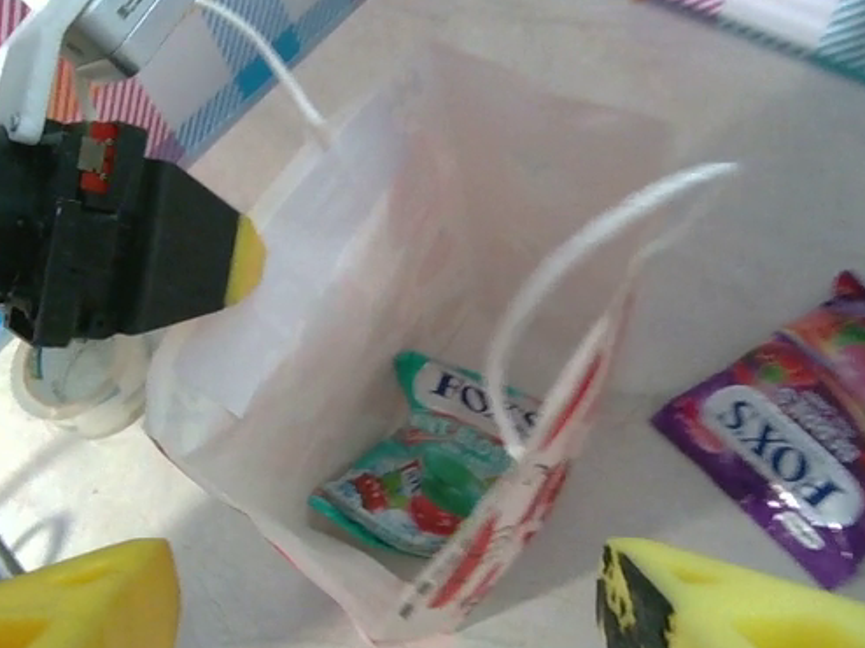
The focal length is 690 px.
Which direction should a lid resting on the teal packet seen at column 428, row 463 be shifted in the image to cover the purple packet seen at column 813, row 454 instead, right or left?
Right.

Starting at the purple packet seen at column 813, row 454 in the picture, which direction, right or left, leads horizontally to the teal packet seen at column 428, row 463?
Left.

